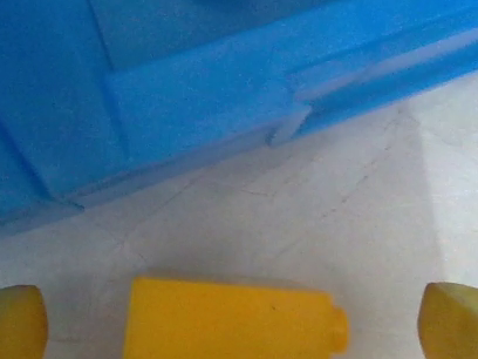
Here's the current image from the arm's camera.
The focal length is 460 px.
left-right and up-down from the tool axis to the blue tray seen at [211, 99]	Left 0 cm, then up 5 cm
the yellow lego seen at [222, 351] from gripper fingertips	1 cm
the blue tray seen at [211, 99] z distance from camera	7 cm
